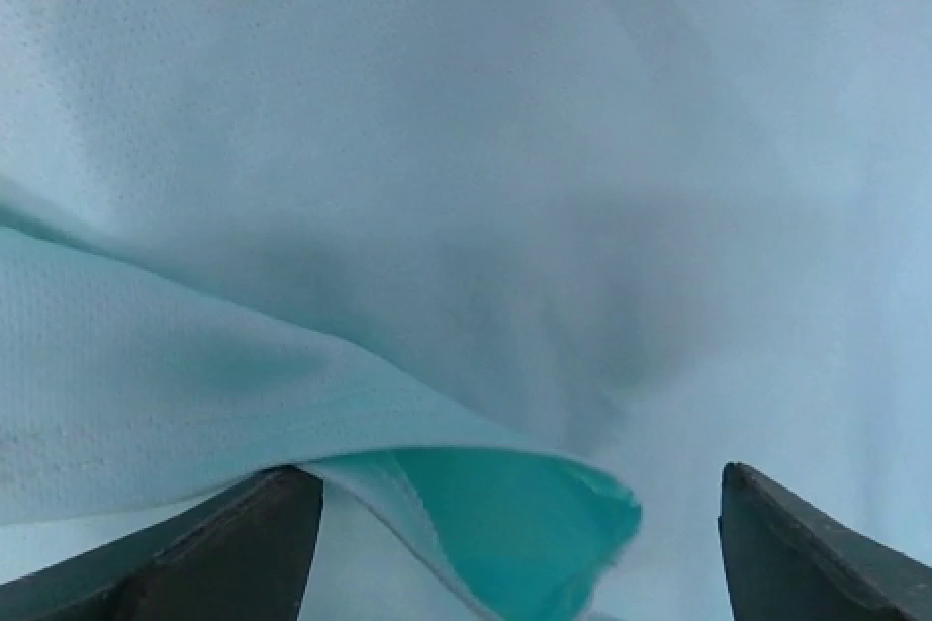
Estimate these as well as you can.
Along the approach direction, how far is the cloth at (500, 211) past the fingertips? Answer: 5.1 centimetres.
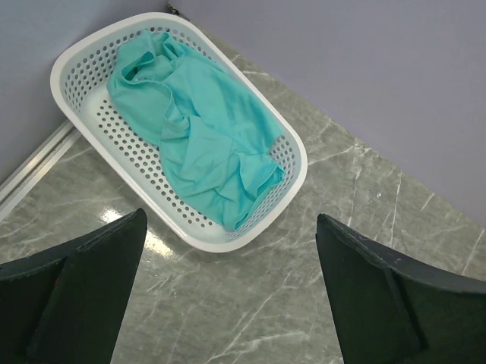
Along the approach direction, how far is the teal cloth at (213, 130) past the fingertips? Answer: 27.2 centimetres.
